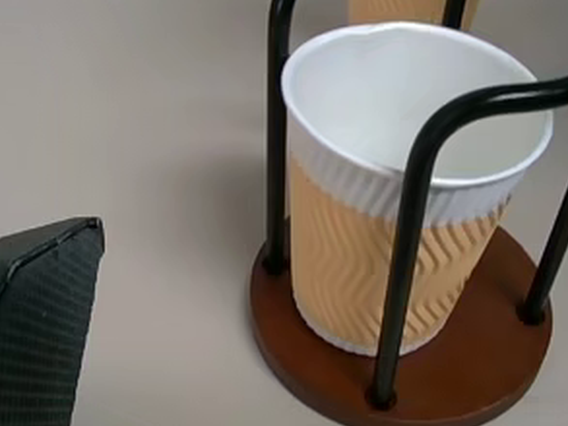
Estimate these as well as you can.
[request] what depth is the spot at 452,301 at
[reply] 23.4 cm
[request] Distance between the spot at 322,90 and the spot at 452,301 please
[reply] 7.5 cm
[request] Which sits in front relative to the camera, the spot at 152,186 or the spot at 322,90?
[reply] the spot at 322,90
[request] How distant is the spot at 489,349 from the spot at 497,204?
[reply] 7.5 cm
